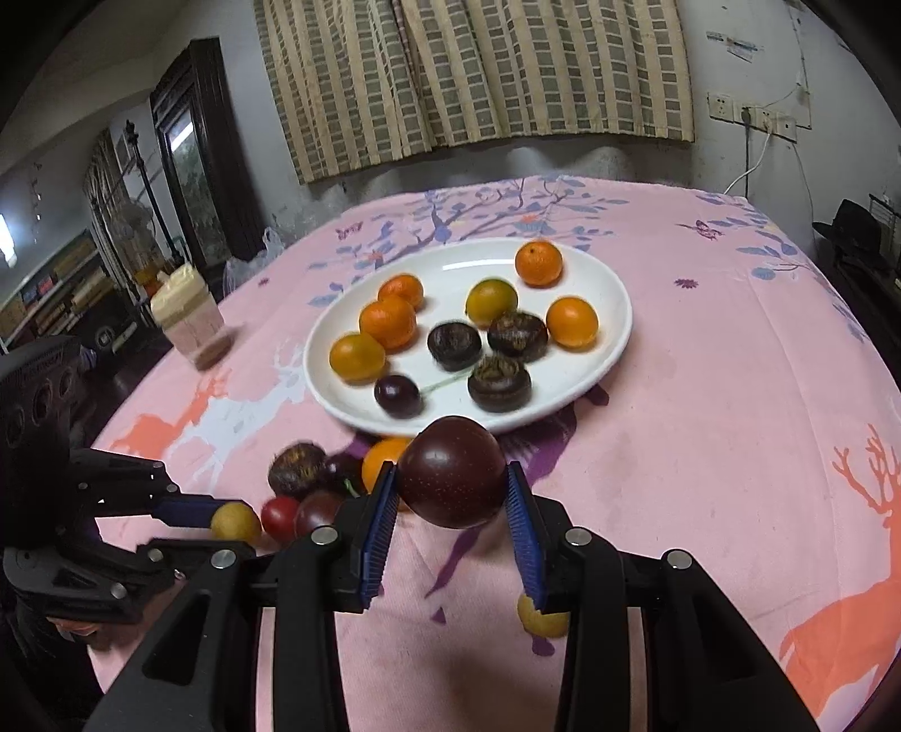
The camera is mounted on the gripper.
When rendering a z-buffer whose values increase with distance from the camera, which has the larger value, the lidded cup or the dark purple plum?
the lidded cup
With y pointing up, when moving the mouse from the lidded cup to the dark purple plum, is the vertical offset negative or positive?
negative
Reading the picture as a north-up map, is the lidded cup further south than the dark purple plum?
no
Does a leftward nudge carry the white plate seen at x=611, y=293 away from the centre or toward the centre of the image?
toward the centre
